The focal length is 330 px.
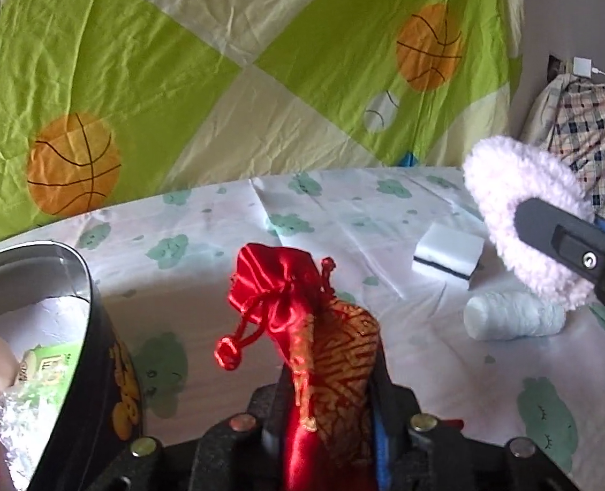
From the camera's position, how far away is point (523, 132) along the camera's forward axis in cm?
56.8

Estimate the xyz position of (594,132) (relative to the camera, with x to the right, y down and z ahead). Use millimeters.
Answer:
(639, -282, 482)

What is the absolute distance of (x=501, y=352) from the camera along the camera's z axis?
0.601ft

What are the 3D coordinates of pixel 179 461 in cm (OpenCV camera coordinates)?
(-3.2, 5.2, 6.4)

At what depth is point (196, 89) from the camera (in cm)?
36.7

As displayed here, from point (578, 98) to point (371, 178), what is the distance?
0.560 m

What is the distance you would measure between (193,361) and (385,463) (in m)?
0.158

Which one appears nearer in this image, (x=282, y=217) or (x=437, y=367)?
(x=437, y=367)

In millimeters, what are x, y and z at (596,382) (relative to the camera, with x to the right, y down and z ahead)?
(206, 92, 145)

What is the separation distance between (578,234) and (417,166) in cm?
49.0

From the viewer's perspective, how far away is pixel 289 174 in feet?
1.586

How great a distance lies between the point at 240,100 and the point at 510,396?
1.423 ft

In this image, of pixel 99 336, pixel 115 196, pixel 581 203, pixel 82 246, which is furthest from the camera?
pixel 115 196

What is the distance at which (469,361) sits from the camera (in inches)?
7.09

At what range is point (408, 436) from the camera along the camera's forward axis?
6.8 cm

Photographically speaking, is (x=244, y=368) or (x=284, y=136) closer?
(x=244, y=368)

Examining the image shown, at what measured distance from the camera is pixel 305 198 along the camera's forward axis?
1.347 ft

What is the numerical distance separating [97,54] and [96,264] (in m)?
0.250

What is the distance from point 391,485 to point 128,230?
0.386m

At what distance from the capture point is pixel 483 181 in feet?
0.379

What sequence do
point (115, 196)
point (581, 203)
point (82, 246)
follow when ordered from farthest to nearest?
point (115, 196) > point (82, 246) > point (581, 203)

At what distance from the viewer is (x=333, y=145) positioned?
0.489 metres
